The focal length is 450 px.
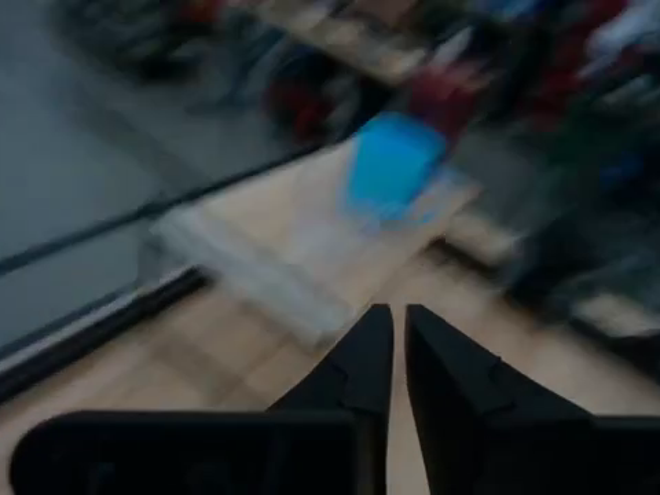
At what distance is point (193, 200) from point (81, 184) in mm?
469

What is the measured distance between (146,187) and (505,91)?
3.132m

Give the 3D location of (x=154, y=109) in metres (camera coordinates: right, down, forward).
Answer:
(-1.058, -0.839, 2.781)

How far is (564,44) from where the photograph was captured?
3.472 meters

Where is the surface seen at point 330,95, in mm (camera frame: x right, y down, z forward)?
(10, -942, 2777)

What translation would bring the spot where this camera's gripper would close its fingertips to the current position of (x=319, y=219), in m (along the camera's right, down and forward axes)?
(-0.028, -0.050, 0.367)

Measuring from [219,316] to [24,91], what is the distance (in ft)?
8.804

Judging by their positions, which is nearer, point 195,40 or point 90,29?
point 90,29

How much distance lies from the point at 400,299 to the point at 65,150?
215.6cm

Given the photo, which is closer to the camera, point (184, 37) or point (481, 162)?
point (184, 37)

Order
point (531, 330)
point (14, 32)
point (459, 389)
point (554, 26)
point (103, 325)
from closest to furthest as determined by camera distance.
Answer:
point (459, 389), point (103, 325), point (531, 330), point (14, 32), point (554, 26)

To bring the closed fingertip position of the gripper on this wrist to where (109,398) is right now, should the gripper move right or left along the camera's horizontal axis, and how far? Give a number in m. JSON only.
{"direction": "left", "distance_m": 0.223}

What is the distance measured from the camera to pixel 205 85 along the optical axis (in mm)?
3206

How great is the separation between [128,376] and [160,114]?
102.76 inches

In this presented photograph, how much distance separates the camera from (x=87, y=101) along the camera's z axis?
8.678 feet

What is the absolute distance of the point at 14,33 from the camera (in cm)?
305.3

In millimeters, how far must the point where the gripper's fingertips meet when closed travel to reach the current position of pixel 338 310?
271

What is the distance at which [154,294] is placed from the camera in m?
0.520

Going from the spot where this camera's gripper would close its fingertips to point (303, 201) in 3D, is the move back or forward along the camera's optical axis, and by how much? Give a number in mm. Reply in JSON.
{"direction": "forward", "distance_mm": 386}

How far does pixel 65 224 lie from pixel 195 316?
157.5 cm

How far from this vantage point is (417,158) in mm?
447

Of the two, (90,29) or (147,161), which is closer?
(147,161)

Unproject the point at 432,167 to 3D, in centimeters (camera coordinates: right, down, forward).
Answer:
(11.1, -8.6, 47.3)

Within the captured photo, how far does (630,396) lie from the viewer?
592mm

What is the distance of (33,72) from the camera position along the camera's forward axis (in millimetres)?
2726

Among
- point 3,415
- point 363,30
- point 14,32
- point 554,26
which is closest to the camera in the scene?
point 3,415

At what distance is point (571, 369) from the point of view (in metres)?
0.608
